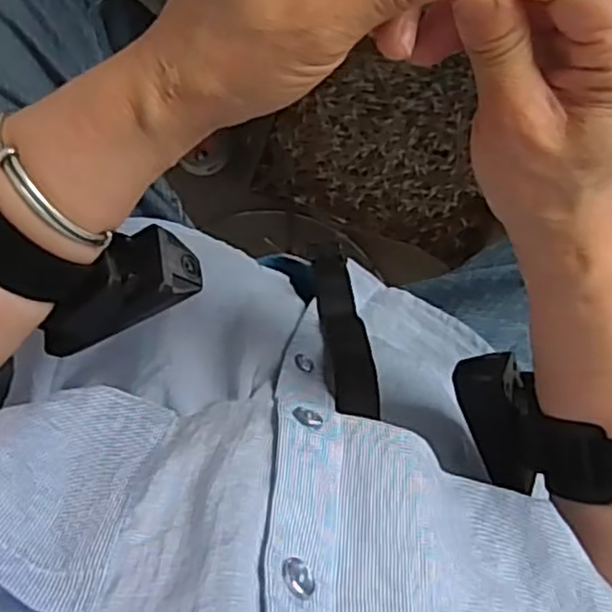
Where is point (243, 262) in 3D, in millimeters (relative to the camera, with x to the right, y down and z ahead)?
(-43, -31, 498)

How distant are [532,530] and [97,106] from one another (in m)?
0.22

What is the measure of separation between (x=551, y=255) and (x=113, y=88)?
177mm

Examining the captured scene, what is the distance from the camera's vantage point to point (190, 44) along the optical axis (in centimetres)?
22.6

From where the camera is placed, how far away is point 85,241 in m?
0.27

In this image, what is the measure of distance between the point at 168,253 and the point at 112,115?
7.6cm

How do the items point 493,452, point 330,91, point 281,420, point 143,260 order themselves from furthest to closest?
point 330,91
point 493,452
point 143,260
point 281,420

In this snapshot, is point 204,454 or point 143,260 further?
point 143,260

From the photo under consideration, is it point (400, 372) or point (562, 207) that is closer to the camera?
point (562, 207)

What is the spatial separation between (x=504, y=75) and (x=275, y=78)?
3.17 inches

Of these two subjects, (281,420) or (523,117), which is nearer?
(523,117)

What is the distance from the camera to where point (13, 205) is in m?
0.25

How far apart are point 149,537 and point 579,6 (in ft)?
0.70

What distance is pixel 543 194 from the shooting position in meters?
0.27

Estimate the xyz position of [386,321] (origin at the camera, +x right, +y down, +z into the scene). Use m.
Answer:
(0.053, 0.009, 0.486)

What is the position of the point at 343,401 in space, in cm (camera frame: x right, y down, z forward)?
(1.8, 4.6, 36.6)

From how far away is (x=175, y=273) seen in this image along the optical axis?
303mm

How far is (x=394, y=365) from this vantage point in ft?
1.40

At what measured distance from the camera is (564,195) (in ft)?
0.86

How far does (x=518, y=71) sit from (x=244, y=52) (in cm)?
9.5

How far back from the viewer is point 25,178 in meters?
0.25

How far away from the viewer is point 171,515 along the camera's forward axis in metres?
0.23

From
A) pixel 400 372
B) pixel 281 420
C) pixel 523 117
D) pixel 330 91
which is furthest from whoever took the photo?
pixel 330 91
